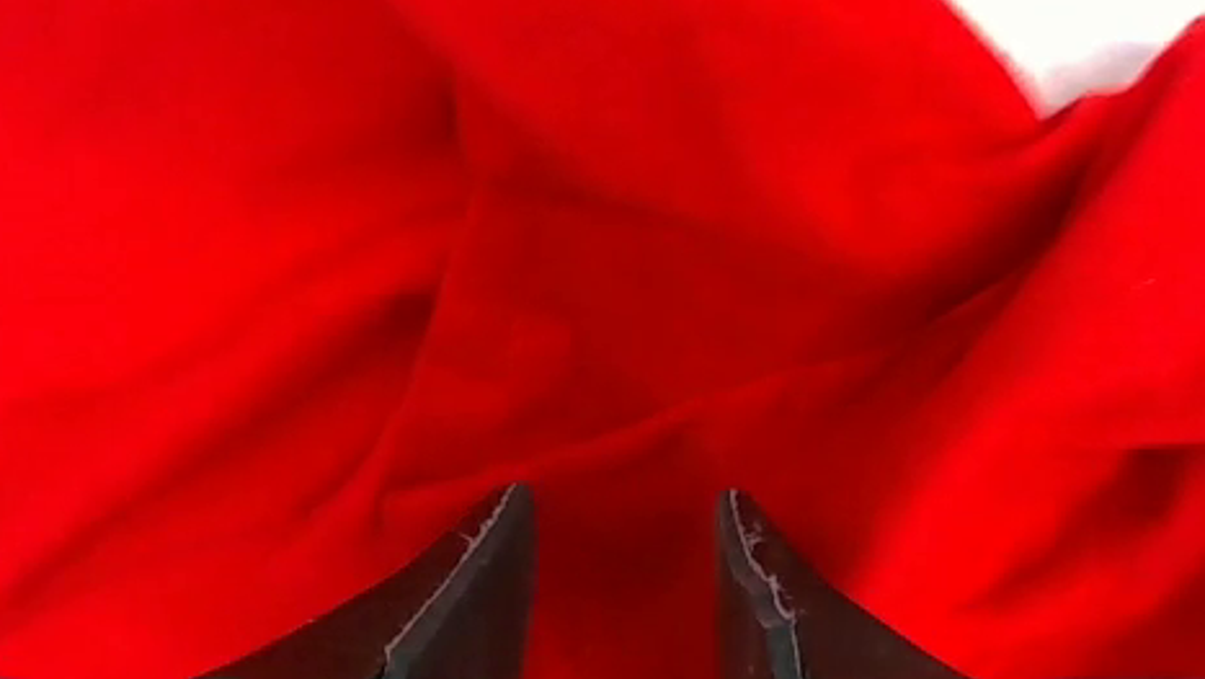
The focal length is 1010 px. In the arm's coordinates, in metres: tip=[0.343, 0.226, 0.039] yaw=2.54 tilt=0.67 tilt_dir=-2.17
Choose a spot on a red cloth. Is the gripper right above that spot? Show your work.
Red cloth: pixel (357, 148)
Where the gripper would land: (625, 488)
Gap right in the image ≈ -0.041 m
Gap up in the image ≈ 0.052 m
Image right, in the arm's axes = (cos(yaw), sin(yaw)) = (cos(2.54), sin(2.54)) = (-0.824, 0.566)
Image up, in the arm's axes = (-sin(yaw), cos(yaw)) = (-0.566, -0.824)
Move = gap right × image right + gap up × image up = -0.041 × (-0.824, 0.566) + 0.052 × (-0.566, -0.824) = (0.004, -0.066) m
Target = tip + move = (0.343, 0.226) + (0.004, -0.066) = (0.347, 0.160) m
Length of the move = √(0.004² + (-0.066)²) = 0.066 m
Lined up (within 0.02 m)? 0.066 ≥ 0.02, so no
